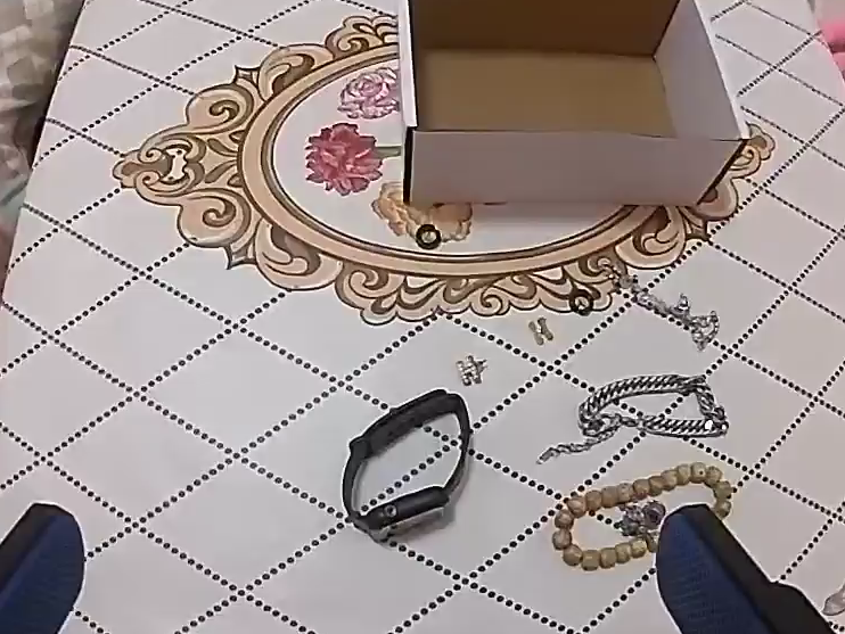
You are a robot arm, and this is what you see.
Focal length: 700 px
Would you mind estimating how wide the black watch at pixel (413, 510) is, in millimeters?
67 mm
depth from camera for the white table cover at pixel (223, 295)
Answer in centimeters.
36.2 cm
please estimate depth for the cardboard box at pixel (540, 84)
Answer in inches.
15.9 in
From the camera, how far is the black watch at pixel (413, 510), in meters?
0.290 m
